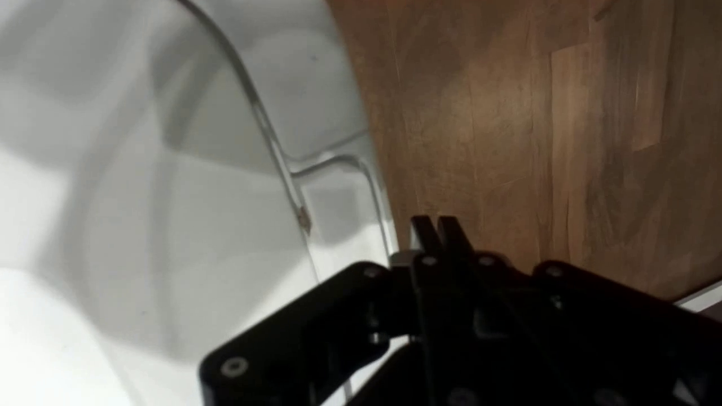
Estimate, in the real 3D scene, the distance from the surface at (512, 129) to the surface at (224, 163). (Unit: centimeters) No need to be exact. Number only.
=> 84
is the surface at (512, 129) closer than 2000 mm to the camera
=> Yes.
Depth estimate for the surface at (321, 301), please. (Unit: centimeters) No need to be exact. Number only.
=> 11
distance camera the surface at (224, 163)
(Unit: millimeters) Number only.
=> 150
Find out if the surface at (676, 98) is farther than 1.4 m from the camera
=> No.
